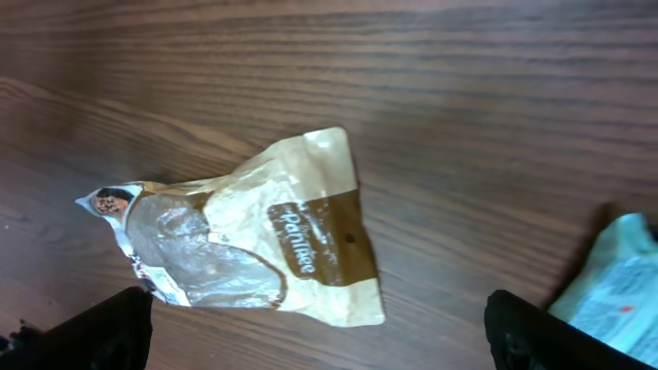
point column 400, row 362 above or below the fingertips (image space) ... below
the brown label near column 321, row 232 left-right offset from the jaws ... left 0.4 centimetres
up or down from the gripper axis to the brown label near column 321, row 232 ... down
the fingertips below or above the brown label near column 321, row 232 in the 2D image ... below
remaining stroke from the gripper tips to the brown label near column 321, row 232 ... 12.4 centimetres
